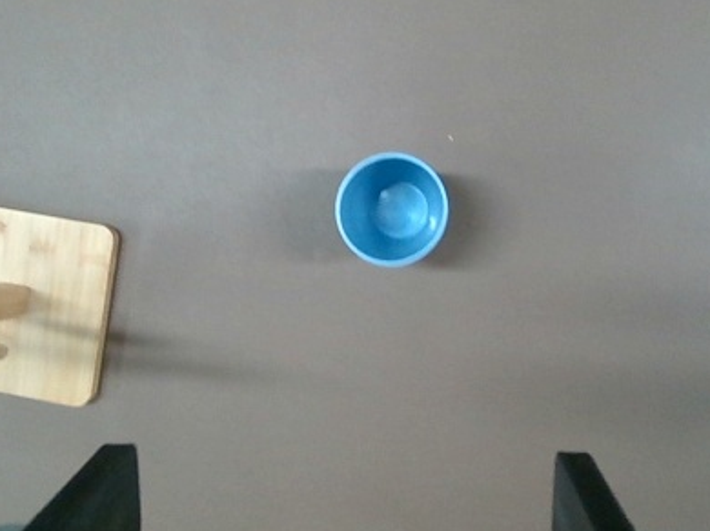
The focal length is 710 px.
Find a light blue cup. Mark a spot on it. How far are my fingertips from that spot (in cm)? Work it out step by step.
Where the fingertips would meet: pixel (347, 490), depth: about 16.4 cm
Light blue cup: pixel (392, 208), depth: about 59.2 cm
Forward = object depth - fingertip depth = 59.2 - 16.4 = 42.8 cm
Right of the fingertips: about 1.1 cm
Down from the fingertips: about -7.6 cm
Total distance = sqrt(forward^2 + right^2 + down^2) = sqrt(42.8^2 + 1.1^2 + (-7.6)^2) = 43.5 cm
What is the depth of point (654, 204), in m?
0.586
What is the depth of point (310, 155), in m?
0.603
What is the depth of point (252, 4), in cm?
60.4
